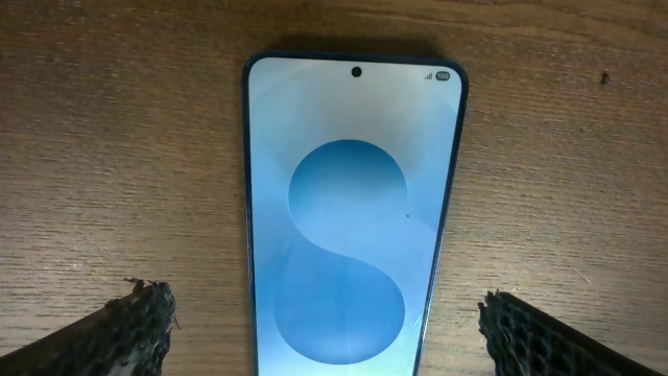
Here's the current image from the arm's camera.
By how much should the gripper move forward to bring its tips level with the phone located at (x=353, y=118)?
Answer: 4.7cm
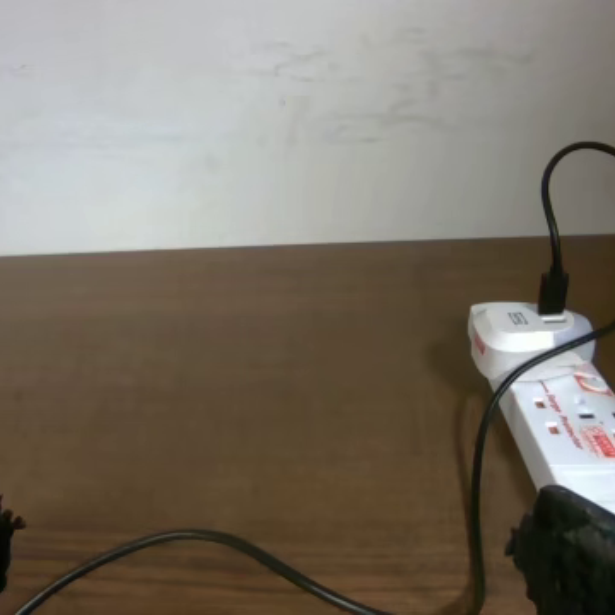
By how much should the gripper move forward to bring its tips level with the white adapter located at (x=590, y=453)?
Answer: 16.2cm
